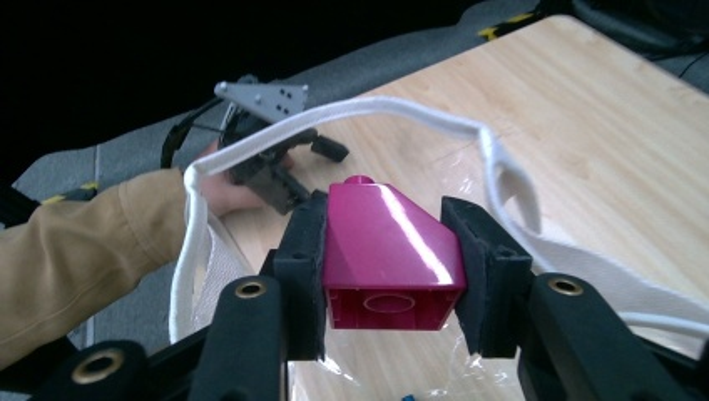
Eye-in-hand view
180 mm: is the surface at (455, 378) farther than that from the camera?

yes

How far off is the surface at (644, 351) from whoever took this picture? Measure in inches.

2.1 in

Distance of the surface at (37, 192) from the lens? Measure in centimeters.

138.4 cm

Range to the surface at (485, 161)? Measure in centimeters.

15.4 cm

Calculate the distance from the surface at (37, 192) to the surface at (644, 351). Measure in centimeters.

183.1 cm

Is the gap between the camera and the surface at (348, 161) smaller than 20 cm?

no

